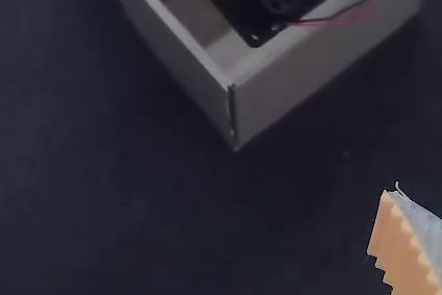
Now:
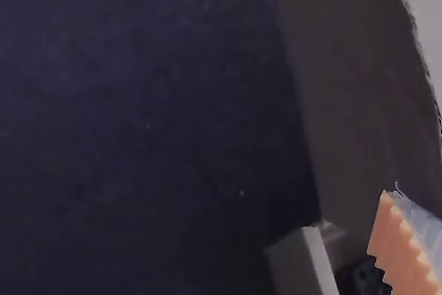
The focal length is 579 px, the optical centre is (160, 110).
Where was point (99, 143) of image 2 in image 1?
[11, 6]
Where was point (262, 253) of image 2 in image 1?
[126, 22]
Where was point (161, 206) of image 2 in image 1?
[56, 22]
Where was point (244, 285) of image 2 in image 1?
[121, 44]
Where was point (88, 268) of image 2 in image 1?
[21, 73]
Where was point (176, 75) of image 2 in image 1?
out of view
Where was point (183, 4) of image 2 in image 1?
out of view
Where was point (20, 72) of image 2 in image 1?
out of view
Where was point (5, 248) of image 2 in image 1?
out of view
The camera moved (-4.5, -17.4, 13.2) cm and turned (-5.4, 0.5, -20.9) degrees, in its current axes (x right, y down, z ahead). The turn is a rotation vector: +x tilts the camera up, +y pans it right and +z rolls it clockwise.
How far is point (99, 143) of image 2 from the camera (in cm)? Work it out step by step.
Same point in image 1: (11, 6)
Lens distortion: too large to triangulate
Estimated depth ≈ 28.7 cm
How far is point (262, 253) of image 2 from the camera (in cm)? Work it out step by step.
Same point in image 1: (126, 22)
Lens distortion: too large to triangulate
Estimated depth ≈ 26.6 cm
